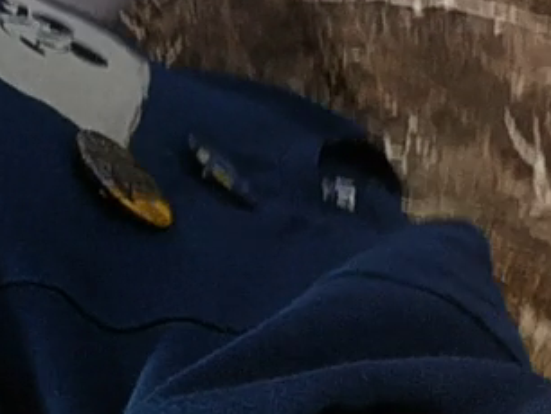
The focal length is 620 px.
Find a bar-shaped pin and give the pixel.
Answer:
(222, 166)

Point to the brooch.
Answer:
(341, 193)

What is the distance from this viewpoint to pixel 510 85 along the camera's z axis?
0.424 metres

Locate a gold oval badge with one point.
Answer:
(123, 179)

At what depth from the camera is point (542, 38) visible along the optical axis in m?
0.431

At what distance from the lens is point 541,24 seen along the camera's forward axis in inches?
17.26

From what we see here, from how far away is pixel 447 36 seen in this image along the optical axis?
0.470 meters
